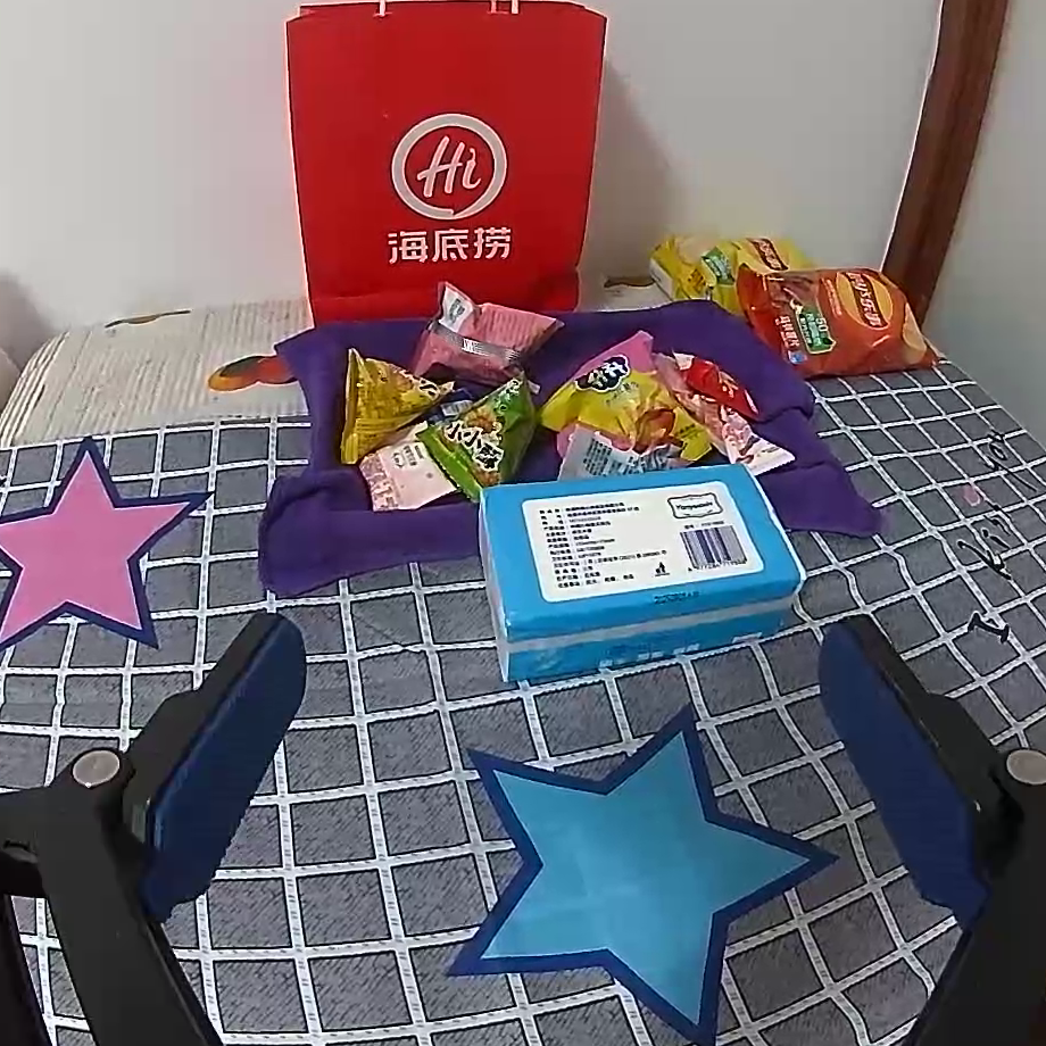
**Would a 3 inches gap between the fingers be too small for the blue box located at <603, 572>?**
Yep.

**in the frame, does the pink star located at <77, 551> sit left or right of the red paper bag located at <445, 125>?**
Left.

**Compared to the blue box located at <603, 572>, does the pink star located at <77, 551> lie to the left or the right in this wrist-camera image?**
Left.

